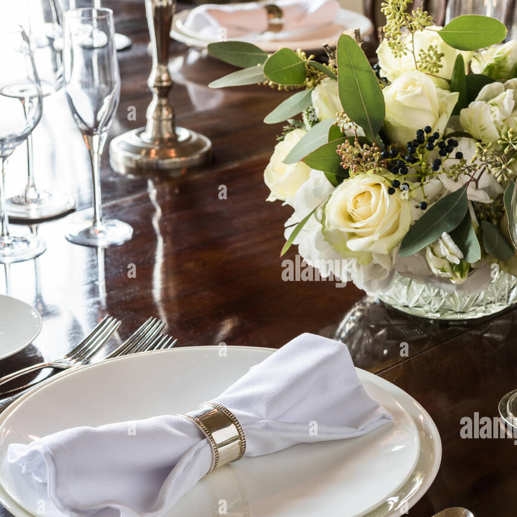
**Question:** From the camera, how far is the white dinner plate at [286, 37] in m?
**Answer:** I'd say 1.991m.

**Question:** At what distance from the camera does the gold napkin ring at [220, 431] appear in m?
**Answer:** I'd say 0.982m.

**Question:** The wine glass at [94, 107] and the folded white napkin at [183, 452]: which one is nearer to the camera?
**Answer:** The folded white napkin is closer to the camera.

